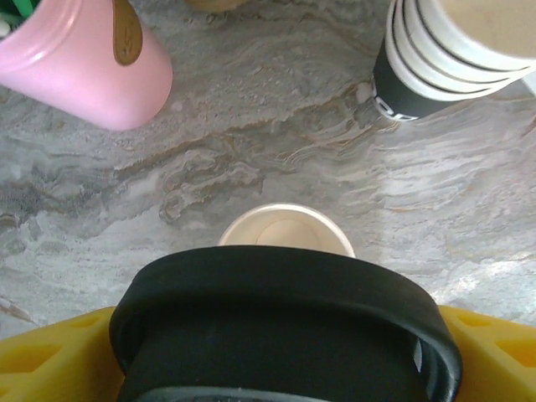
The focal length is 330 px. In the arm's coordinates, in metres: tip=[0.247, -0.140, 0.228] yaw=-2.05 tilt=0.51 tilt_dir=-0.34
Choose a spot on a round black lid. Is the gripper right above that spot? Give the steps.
Round black lid: at (276, 327)
Where the gripper would land: (276, 325)
Offset right in the picture ≈ 0.003 m
Offset up in the picture ≈ 0.011 m
Picture right, in the arm's axes = (cos(yaw), sin(yaw)) = (cos(-2.05), sin(-2.05)) = (-0.461, -0.887)
Picture up, in the arm's axes = (-sin(yaw), cos(yaw)) = (0.887, -0.461)
Move = offset right * picture right + offset up * picture up = 0.003 * (-0.461, -0.887) + 0.011 * (0.887, -0.461) = (0.008, -0.008) m
Goal = tip + move = (0.247, -0.140) + (0.008, -0.008) = (0.255, -0.148) m
Distance to move = sqrt(0.008^2 + (-0.008)^2) = 0.011 m
Lined up (within 0.02 m)? 0.011 < 0.02, so yes
